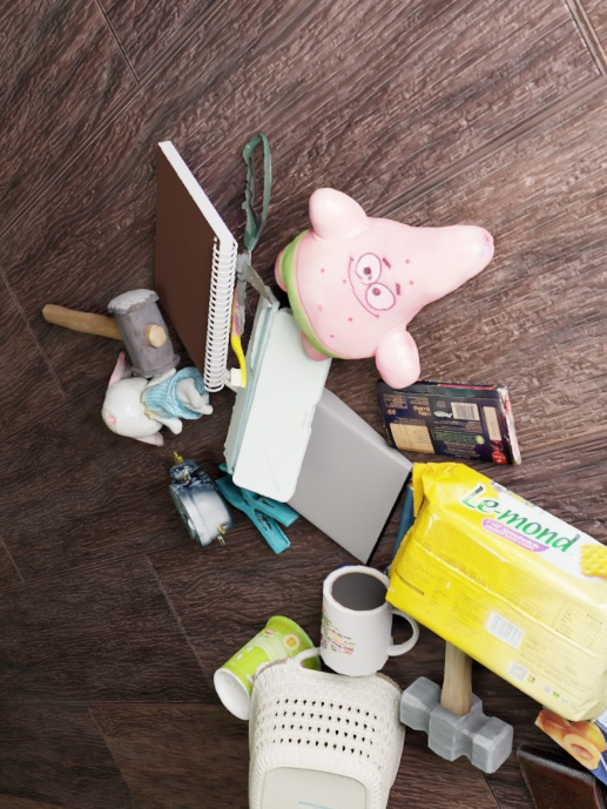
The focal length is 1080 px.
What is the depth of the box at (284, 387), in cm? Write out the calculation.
Edges: (287, 309), (240, 487)
Actual span ≈ 19.0 cm
Span in the image = √((287 − 240)² + (487 − 309)²) = 184 px
Depth = focal length × actual span / span in the image = 1080 × 19.0 / 184 = 111.5 cm
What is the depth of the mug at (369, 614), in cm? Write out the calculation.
Edges: (359, 565), (359, 677)
Actual span ≈ 11.9 cm
Span in the image = 677 − 565 = 112 px
Depth = focal length × actual span / span in the image = 1080 × 11.9 / 112 = 114.8 cm
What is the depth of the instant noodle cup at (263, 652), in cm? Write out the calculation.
Edges: (218, 698), (309, 635)
Actual span ≈ 13.7 cm
Span in the image = √((309 − 218)² + (698 − 635)²) = 111 px
Depth = focal length × actual span / span in the image = 1080 × 13.7 / 111 = 133.3 cm
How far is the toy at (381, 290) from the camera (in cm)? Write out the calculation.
Edges: (308, 200), (490, 263)
Actual span ≈ 16.9 cm
Span in the image = √((490 − 308)² + (263 − 200)²) = 193 px
Depth = focal length × actual span / span in the image = 1080 × 16.9 / 193 = 94.6 cm
